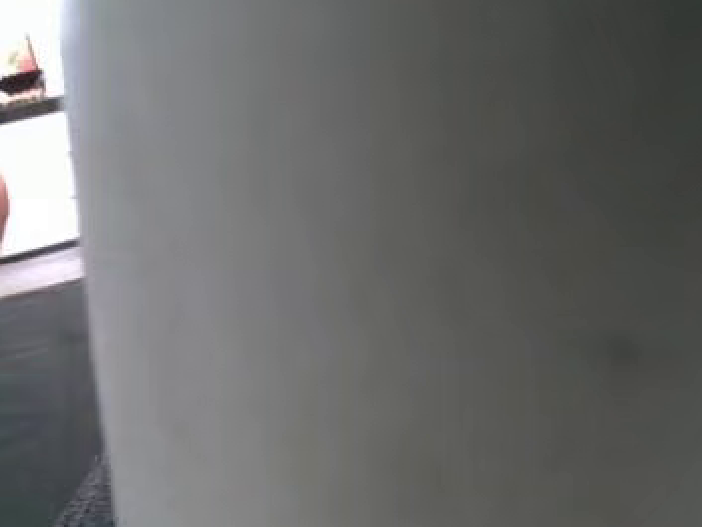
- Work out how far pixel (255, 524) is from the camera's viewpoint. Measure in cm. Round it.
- Roughly 6 cm from the viewpoint.
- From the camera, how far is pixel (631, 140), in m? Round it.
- It's 0.05 m away.
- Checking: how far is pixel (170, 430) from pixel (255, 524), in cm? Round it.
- They're about 1 cm apart.
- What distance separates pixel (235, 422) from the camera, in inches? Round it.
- 2 in or so.
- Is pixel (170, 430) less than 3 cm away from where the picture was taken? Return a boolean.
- false
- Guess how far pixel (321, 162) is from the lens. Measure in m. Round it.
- Roughly 0.05 m.
